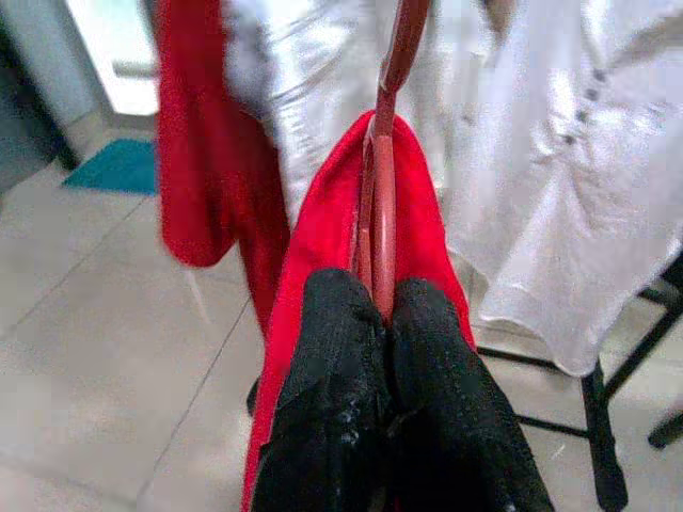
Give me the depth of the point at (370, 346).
6.9 centimetres
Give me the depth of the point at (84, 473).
82.9 centimetres
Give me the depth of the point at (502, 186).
60.3 centimetres
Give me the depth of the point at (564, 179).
51.0 centimetres
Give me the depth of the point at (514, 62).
51.9 centimetres
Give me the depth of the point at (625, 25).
40.2 centimetres
